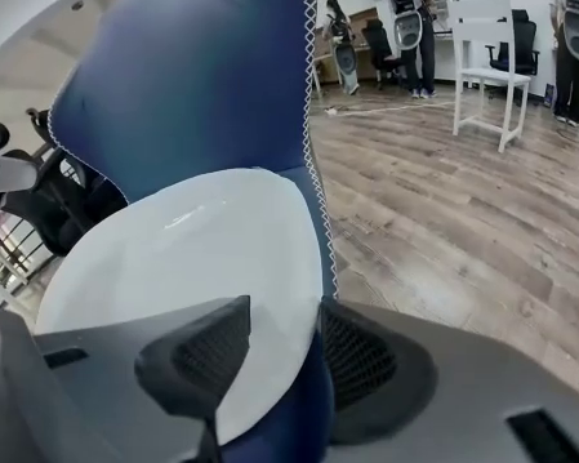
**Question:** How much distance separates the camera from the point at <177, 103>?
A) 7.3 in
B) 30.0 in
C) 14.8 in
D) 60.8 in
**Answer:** A

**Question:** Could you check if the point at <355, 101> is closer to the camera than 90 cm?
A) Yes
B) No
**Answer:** B

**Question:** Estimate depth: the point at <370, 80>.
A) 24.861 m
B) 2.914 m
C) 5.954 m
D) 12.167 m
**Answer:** B

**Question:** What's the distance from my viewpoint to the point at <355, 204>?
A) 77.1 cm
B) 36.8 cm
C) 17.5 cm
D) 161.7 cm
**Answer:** A

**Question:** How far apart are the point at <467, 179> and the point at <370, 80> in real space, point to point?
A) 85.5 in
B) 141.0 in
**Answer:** B

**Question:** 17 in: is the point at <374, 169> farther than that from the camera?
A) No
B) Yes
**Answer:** B

